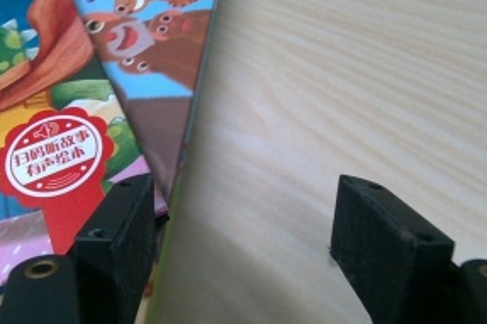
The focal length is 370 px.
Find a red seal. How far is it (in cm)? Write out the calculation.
Position in the image: (50, 162)
Edge pixels: (23, 204), (106, 132)
Size in the image = √((106 - 23)² + (204 - 132)²) = 110 px
Real size ≈ 3.1 cm
Distance = focal length × real size / size in the image = 370 × 3.1 / 110 = 10.4 cm
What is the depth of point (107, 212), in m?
0.075
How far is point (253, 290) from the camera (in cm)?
13.1
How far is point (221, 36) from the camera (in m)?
0.194
